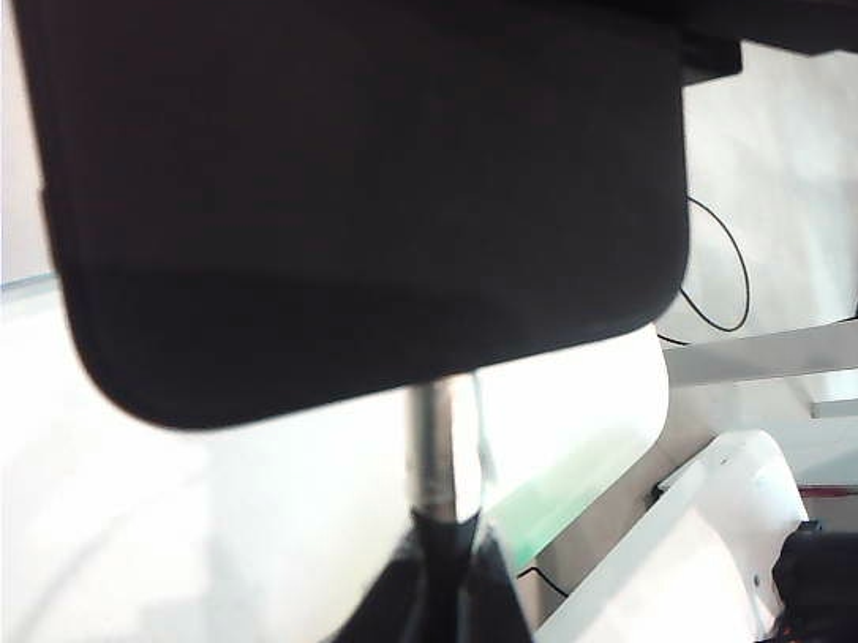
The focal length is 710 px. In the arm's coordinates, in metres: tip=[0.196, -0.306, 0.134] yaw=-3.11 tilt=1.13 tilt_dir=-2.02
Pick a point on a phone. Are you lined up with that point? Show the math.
Phone: pixel (365, 154)
Spot straight below the gripper: (55, 564)
Gap right in the picture ≈ -0.029 m (measured in the arm's xy plane; from this camera angle, the point appears right of the landing spot)
Gap up in the picture ≈ 0.041 m
Picture right, in the arm's axes = (cos(yaw), sin(yaw)) = (cos(-3.11), sin(-3.11)) = (-1.000, -0.032)
Picture up, in the arm's axes = (-sin(yaw), cos(yaw)) = (0.032, -1.000)
Move = gap right · picture right + gap up · picture up = -0.029 · (-1.000, -0.032) + 0.041 · (0.032, -1.000) = (0.030, -0.040) m
Target = tip + move = (0.196, -0.306) + (0.030, -0.040) = (0.226, -0.346) m
Length of the move = √(0.030² + (-0.040)²) = 0.050 m
Lined up (within 0.02 m)? 0.050 ≥ 0.02, so no
